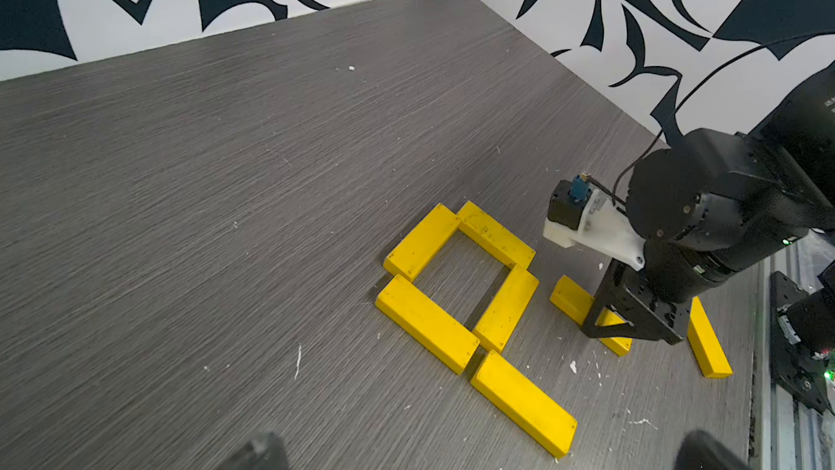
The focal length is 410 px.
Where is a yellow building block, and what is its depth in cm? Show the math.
Location: (551, 425)
Endpoints: (480, 365), (571, 443)
Size in the image = √((571 - 480)² + (443 - 365)²) = 120 px
Real size ≈ 9.0 cm
Distance from the camera = focal length · real size / size in the image = 410 · 9.0 / 120 = 30.8 cm
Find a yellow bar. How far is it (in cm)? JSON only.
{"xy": [412, 254], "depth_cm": 37.2}
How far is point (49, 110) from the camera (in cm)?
33.9
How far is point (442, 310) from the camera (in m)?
0.349
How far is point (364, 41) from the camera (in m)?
0.579
